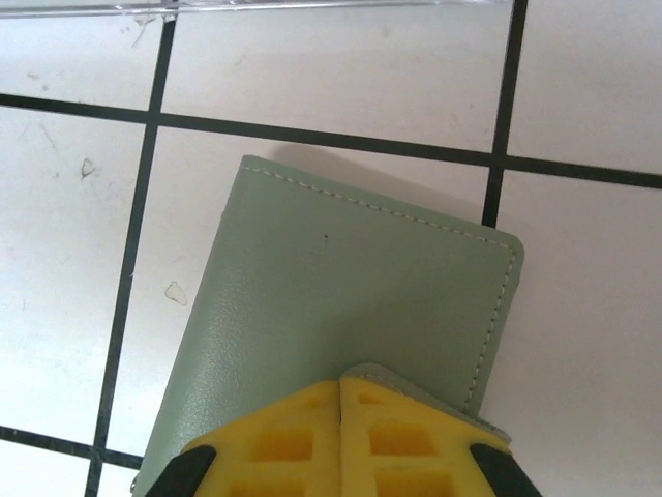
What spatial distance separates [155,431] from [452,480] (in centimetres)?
7.6

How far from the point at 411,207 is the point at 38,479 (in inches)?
5.26

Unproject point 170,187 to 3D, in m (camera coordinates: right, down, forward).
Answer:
(-0.047, -0.019, 0.119)

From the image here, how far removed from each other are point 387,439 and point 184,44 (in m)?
0.12

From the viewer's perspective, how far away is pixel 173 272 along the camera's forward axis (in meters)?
0.12

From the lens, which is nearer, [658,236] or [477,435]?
[477,435]

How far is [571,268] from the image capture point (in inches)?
4.22

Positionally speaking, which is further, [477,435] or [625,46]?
[625,46]

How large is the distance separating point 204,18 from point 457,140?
0.271 feet

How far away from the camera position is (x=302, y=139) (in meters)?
0.12

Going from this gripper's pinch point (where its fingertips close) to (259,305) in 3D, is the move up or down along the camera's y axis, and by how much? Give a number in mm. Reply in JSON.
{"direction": "up", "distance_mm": 22}

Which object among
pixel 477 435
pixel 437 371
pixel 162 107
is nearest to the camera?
pixel 477 435

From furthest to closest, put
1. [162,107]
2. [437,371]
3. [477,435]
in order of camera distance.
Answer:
1. [162,107]
2. [437,371]
3. [477,435]

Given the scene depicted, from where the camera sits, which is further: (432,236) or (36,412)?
(36,412)

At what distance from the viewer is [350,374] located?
9.5cm

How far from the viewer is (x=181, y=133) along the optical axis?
120 mm

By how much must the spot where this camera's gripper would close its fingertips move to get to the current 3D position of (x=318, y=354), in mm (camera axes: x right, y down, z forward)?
(-5, -10, 5)

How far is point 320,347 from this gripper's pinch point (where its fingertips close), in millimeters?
14

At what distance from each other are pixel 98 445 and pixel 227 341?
59mm

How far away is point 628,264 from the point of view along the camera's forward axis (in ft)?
0.35

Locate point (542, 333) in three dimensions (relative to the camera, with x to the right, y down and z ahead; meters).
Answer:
(0.056, 0.021, 0.107)

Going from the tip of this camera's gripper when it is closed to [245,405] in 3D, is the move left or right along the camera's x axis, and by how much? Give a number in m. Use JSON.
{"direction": "left", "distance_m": 0.022}

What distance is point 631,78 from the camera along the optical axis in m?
0.11

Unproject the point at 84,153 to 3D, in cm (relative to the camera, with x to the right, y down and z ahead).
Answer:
(-7.5, -3.0, 12.3)

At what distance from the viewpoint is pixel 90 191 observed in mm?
122

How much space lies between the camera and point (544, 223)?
4.26 inches

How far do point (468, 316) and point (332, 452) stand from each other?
50 millimetres
